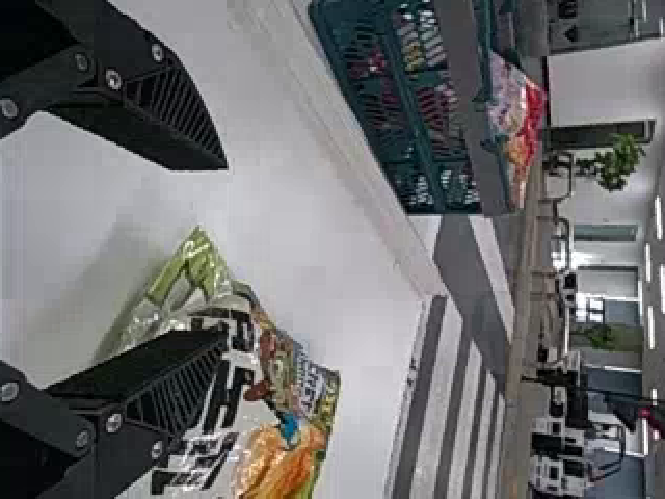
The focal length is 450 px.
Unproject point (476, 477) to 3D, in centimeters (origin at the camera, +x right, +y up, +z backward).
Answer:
(147.6, -232.7, -447.5)

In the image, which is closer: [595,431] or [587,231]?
[595,431]

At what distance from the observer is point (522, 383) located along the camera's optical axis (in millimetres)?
6135

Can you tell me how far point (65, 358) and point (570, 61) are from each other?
10097mm

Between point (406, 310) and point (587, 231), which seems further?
point (587, 231)

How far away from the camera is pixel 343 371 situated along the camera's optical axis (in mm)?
510

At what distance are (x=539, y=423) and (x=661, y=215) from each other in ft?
18.791

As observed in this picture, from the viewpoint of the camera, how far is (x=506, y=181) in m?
0.512

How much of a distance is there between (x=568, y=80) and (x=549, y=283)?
4.318m

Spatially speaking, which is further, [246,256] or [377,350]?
[377,350]

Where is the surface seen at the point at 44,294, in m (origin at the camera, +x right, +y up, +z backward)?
(-0.144, -0.023, -0.240)

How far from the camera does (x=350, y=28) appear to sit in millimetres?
446

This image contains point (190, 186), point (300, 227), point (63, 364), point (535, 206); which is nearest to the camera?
point (63, 364)

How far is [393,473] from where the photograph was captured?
258.4 centimetres

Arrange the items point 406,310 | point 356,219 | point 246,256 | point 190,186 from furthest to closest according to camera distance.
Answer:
point 406,310 > point 356,219 > point 246,256 > point 190,186

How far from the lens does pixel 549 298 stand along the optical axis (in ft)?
22.235

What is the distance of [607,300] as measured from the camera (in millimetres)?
13501

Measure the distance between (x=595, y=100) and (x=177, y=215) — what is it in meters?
10.585

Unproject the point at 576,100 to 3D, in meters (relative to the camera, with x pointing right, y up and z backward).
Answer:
(5.123, 3.127, -8.976)

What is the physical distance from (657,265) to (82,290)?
12.865 m

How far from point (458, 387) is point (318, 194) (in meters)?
3.684

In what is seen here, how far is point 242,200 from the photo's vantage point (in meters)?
0.365

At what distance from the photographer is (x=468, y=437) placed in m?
4.144
